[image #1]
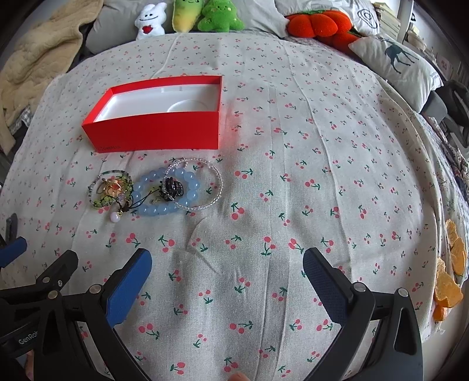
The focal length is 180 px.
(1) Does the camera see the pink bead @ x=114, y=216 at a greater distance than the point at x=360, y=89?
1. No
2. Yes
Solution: 1
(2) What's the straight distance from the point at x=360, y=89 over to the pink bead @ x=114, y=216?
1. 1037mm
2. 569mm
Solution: 2
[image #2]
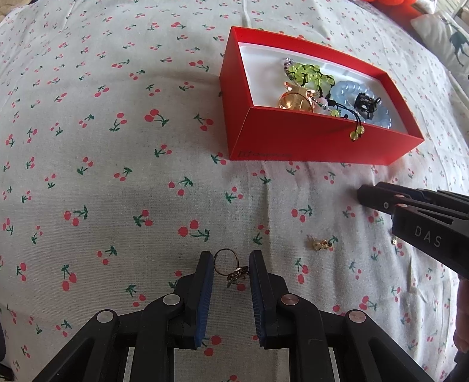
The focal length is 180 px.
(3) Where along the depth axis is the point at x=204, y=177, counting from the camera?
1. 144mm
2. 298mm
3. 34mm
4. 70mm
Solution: 1
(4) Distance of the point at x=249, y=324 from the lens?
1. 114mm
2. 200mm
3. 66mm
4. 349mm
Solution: 1
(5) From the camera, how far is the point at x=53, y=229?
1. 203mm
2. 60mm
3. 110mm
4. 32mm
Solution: 3
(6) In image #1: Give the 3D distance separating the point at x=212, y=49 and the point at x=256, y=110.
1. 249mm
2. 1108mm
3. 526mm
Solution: 1
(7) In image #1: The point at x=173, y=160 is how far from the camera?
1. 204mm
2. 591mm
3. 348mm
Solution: 1
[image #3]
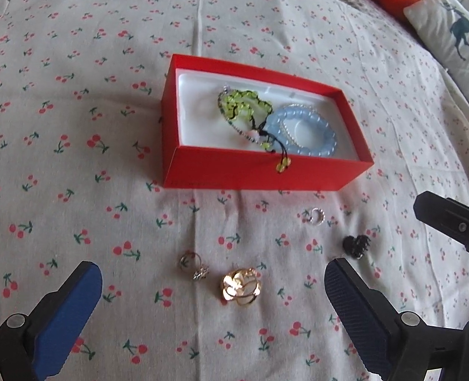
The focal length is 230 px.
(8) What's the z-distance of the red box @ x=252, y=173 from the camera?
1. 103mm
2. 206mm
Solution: 2
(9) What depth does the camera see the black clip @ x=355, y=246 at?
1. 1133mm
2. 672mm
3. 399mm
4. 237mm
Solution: 4
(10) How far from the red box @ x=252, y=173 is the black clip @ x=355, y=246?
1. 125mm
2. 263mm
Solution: 1
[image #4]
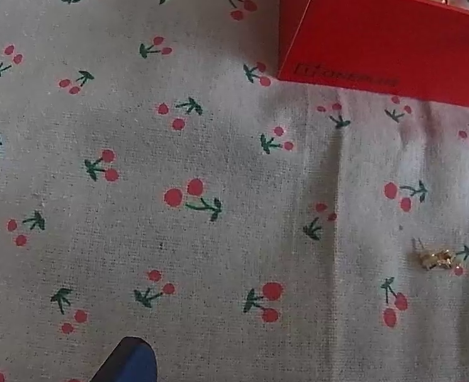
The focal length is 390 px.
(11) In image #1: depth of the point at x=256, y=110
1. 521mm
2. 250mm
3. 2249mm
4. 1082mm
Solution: 2
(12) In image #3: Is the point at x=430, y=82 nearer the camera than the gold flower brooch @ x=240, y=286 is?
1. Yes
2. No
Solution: 2
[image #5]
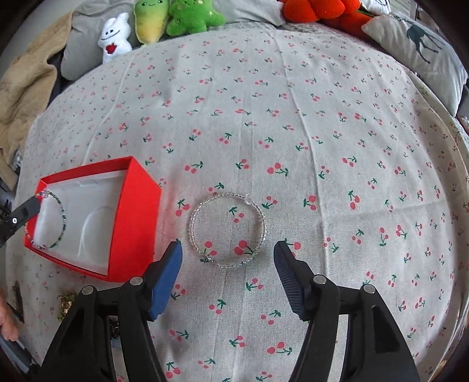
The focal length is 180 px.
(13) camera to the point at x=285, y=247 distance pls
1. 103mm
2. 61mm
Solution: 1
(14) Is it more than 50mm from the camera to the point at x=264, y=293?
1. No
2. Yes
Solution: 2
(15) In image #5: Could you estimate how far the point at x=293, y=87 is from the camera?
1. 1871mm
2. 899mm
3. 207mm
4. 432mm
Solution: 3
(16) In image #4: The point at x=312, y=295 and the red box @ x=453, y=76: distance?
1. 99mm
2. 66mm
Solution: 1
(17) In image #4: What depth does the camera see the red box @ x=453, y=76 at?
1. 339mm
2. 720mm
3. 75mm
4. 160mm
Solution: 4
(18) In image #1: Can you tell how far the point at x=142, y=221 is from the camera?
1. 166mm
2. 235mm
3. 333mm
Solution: 1
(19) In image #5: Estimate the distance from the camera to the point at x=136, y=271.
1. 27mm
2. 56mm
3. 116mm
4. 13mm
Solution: 3
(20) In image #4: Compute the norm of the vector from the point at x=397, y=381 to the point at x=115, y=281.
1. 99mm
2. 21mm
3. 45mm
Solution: 1
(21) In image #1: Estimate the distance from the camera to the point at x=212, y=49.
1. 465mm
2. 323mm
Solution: 2
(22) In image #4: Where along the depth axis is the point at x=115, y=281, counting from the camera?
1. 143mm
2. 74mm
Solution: 1
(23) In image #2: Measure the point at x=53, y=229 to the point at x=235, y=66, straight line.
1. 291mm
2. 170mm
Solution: 2
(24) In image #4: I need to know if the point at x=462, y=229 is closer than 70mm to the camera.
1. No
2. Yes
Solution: 1
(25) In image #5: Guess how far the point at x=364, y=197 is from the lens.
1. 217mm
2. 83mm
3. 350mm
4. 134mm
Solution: 4
